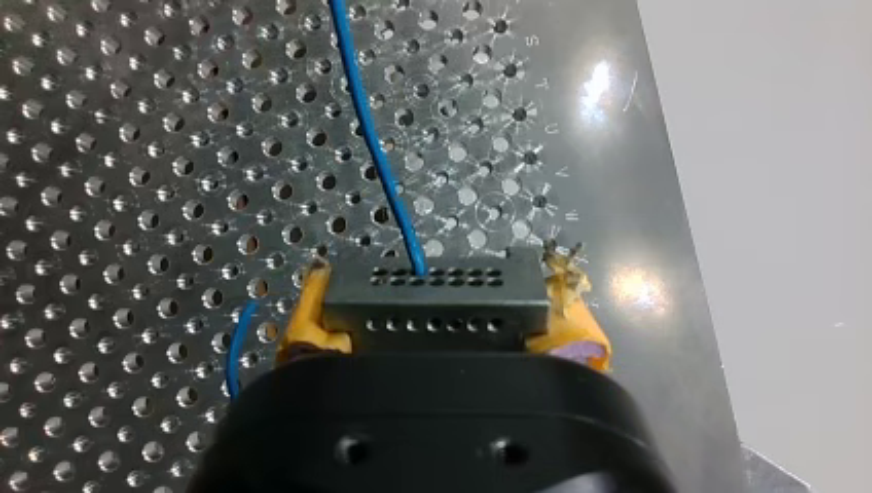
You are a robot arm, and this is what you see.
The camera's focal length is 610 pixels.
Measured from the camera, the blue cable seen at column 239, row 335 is 27.2 centimetres away.
